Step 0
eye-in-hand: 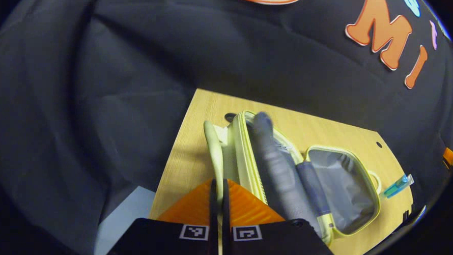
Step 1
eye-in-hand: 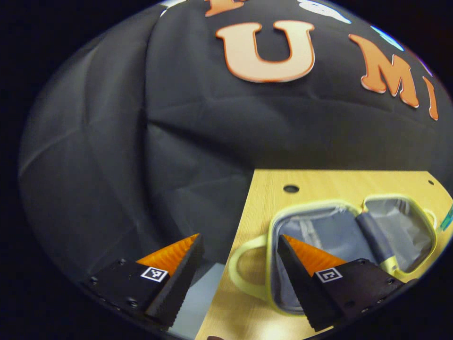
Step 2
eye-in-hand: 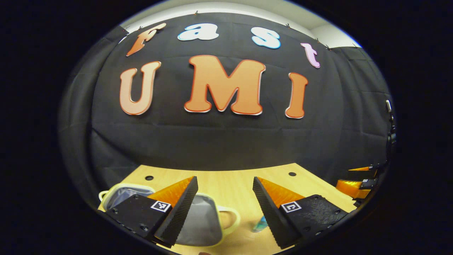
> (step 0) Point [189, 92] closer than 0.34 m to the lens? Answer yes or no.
no
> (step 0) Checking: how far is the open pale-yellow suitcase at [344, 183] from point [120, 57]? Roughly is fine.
about 0.84 m
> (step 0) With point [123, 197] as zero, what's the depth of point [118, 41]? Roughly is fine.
about -0.39 m
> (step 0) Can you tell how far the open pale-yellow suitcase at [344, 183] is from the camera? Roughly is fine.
about 0.36 m
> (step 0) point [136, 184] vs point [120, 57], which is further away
point [136, 184]
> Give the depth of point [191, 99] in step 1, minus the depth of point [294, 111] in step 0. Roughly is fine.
-0.17 m
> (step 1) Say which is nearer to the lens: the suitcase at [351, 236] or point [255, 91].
the suitcase at [351, 236]
